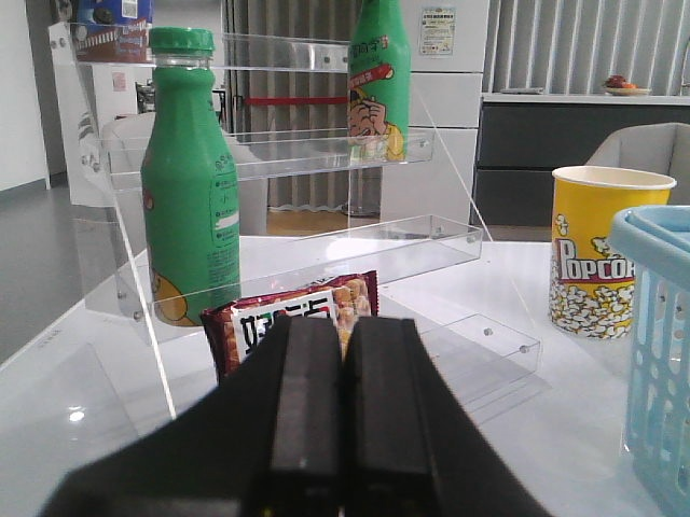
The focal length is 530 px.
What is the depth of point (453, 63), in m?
3.431
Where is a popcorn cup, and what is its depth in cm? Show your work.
Pixel: (593, 279)
Edge pixels: (603, 339), (615, 168)
Size in pixels = sqrt((615 - 603)^2 + (339 - 168)^2) = 171 px
Physical size: about 19.7 cm
Distance = focal length * physical size / size in pixels = 530 * 19.7 / 171 = 61.1 cm
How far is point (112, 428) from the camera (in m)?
0.433
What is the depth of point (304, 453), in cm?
7.0
